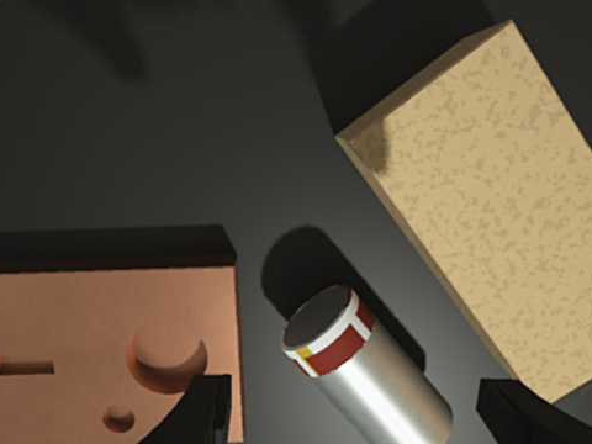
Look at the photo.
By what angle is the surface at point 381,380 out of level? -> 21 deg
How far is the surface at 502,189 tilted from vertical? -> 90 deg
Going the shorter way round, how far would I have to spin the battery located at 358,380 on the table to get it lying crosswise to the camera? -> 51 deg
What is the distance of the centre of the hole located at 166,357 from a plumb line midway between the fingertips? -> 6.4 centimeters
